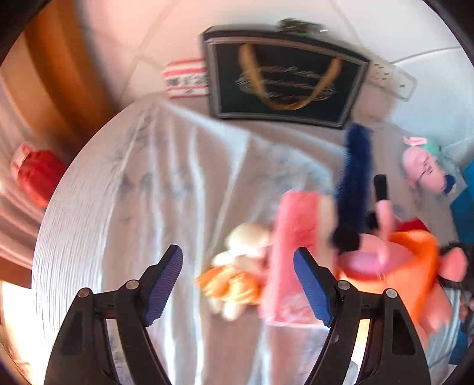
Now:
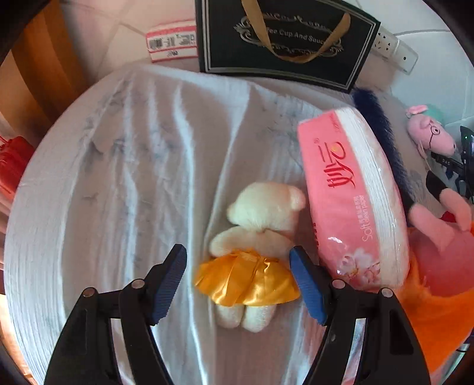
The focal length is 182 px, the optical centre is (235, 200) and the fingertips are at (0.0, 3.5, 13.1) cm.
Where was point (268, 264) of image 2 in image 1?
[242, 276]
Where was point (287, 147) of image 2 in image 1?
[272, 191]
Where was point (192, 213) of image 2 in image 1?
[200, 239]
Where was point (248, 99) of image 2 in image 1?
[245, 149]
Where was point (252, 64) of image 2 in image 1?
[254, 110]
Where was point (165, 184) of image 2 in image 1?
[183, 216]
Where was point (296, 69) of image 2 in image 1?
[292, 113]
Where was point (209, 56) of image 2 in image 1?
[219, 102]
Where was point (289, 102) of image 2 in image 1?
[279, 150]
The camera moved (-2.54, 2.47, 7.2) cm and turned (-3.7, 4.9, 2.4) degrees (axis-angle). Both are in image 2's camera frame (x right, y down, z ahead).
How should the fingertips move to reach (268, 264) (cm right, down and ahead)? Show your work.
In image 1: (242, 276)
Lens distortion: small
Corrected for the turn = (242, 276) rotated by (3.7, -4.9, -2.4) degrees = (229, 262)
Parallax in x = 229 - 268 = -39 px
Pixels from centre = 229 - 235 = -6 px
Depth = (focal length × move right - pixels from centre × move ahead) / parallax = (182 × (-2.54) - (-6) × 7.2) / (-39) = (-462.28 - (-43.2)) / (-39) = -419.08 / (-39) = 10.7 cm
Right of the camera = (x - centre x) × depth / focal length = (268 - 235) × 10.7 / 182 = 1.9 cm
Down from the camera = (y - centre y) × depth / focal length = (264 - 200) × 10.7 / 182 = 3.8 cm
From the fingertips = (right, down, depth) - fingertips = (1.9, 3.8, 10.7) - (0.0, 3.5, 13.1) = (1.9, 0.3, -2.4) cm
If I closed now, would that point be between the fingertips? maybe
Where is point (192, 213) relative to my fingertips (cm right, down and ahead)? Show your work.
In image 1: (200, 239)
Lens distortion: too large to triangulate
Depth ≈ 15.0 cm
Right of the camera ≈ -3.7 cm
Down from the camera ≈ 1.1 cm
From the fingertips = (right, down, depth) - fingertips = (-3.7, 1.1, 15.0) - (0.0, 3.5, 13.1) = (-3.7, -2.4, 1.9) cm
If I closed now, would that point be between the fingertips? no
